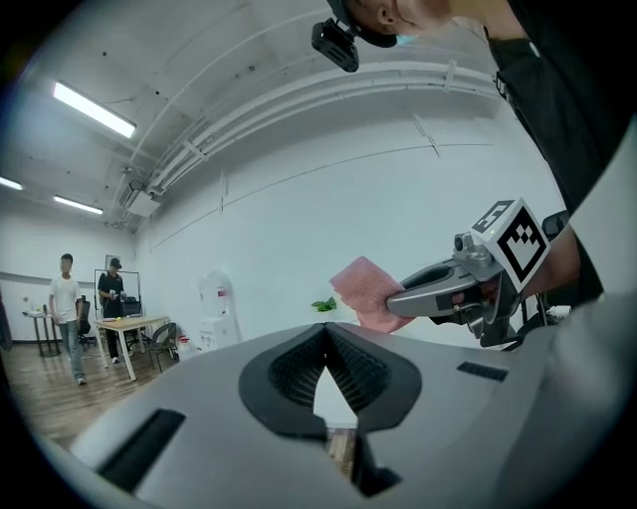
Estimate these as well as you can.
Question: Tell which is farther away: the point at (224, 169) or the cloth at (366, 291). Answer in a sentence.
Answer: Of the point at (224, 169) and the cloth at (366, 291), the one farther from the camera is the point at (224, 169).

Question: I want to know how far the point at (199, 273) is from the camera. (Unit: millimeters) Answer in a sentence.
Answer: The camera sees the point at (199, 273) at a depth of 1630 millimeters.

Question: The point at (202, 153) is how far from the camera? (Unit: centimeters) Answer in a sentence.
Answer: The distance between the lens and the point at (202, 153) is 134.9 centimeters.

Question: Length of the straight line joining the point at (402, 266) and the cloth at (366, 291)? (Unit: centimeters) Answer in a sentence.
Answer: From the point at (402, 266) to the cloth at (366, 291) it is 108.8 centimeters.

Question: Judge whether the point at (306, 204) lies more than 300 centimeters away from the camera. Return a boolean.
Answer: false

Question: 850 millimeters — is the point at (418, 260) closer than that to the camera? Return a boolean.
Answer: false

